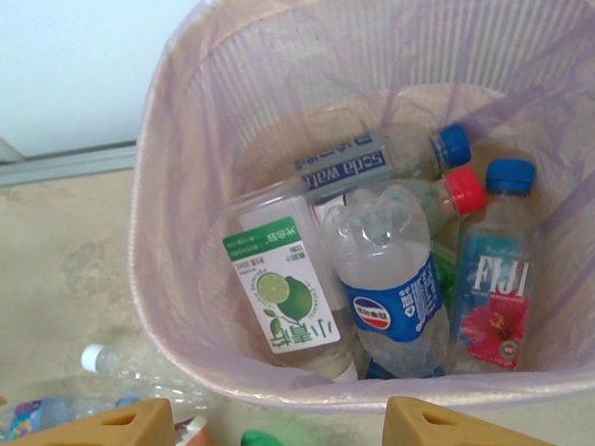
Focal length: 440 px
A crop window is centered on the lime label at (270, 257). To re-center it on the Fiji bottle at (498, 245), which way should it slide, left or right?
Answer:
right
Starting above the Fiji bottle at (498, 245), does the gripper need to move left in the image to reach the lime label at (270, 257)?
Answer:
yes
